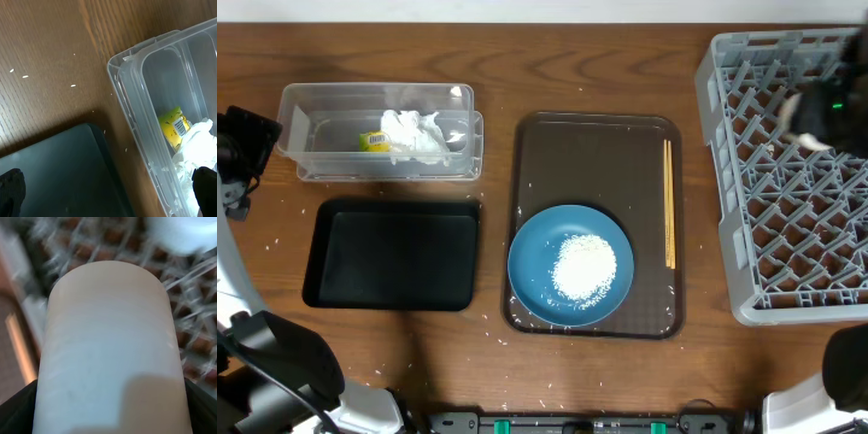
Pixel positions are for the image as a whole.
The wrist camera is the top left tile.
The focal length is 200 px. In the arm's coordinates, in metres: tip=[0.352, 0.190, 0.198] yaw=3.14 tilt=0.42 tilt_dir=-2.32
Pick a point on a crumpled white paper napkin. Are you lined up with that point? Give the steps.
Crumpled white paper napkin: at (196, 151)
Spot straight below the gripper: (66, 110)
Error right in the image: about 0.199 m
Error up in the image: about -0.066 m
Image right, in the arm's axes = (cos(yaw), sin(yaw)) = (cos(3.14), sin(3.14)) = (-1.000, 0.002)
Image up, in the arm's axes = (-sin(yaw), cos(yaw)) = (-0.002, -1.000)
Move = error right * image right + error up * image up = 0.199 * (-1.000, 0.002) + (-0.066) * (-0.002, -1.000) = (-0.199, 0.066) m
New position = tip + move = (0.352, 0.190) + (-0.199, 0.066) = (0.153, 0.256) m
Distance to move = sqrt((-0.199)^2 + 0.066^2) = 0.210 m
Lined up (within 0.02 m)? 0.210 >= 0.02, so no
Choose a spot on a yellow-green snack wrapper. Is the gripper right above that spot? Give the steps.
Yellow-green snack wrapper: at (173, 126)
Spot straight below the gripper: (66, 110)
Error right in the image: about 0.164 m
Error up in the image: about -0.026 m
Image right, in the arm's axes = (cos(yaw), sin(yaw)) = (cos(3.14), sin(3.14)) = (-1.000, 0.002)
Image up, in the arm's axes = (-sin(yaw), cos(yaw)) = (-0.002, -1.000)
Move = error right * image right + error up * image up = 0.164 * (-1.000, 0.002) + (-0.026) * (-0.002, -1.000) = (-0.164, 0.026) m
New position = tip + move = (0.352, 0.190) + (-0.164, 0.026) = (0.188, 0.216) m
Distance to move = sqrt((-0.164)^2 + 0.026^2) = 0.166 m
Lined up (within 0.02 m)? 0.166 >= 0.02, so no
